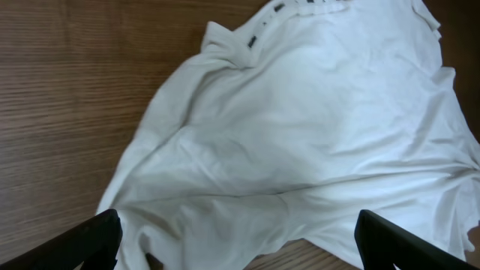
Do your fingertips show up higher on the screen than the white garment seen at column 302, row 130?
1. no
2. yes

1. no

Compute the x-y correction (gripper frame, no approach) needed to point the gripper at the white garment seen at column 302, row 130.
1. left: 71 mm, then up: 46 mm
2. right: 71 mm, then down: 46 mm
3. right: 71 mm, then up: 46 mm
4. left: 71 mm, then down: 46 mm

2. right: 71 mm, then down: 46 mm

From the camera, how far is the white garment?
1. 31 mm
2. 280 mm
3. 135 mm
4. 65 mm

2. 280 mm

